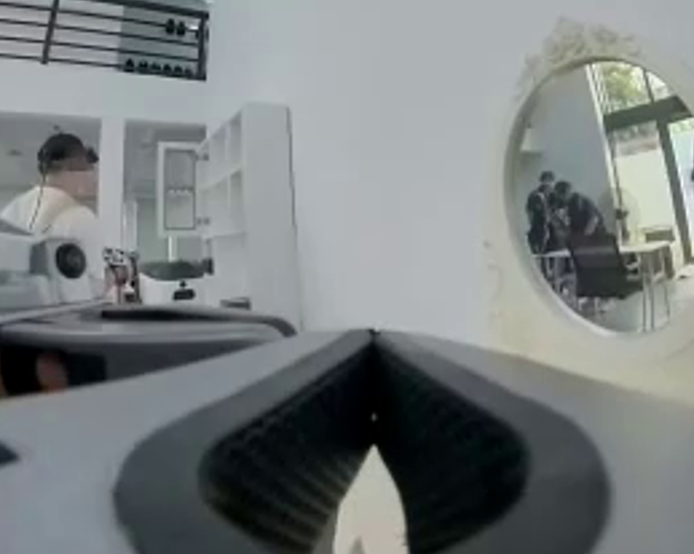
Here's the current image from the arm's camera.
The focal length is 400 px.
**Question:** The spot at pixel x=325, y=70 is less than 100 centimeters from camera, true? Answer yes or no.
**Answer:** No.

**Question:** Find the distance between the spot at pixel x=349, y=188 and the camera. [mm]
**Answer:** 1529 millimeters.

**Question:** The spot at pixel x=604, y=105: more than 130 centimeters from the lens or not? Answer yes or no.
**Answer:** No.

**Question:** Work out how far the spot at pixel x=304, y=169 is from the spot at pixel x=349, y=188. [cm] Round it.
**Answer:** 41 centimeters.

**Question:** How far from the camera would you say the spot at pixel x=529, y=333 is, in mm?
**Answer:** 920 millimeters.

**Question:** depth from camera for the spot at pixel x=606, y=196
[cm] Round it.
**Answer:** 73 centimeters.

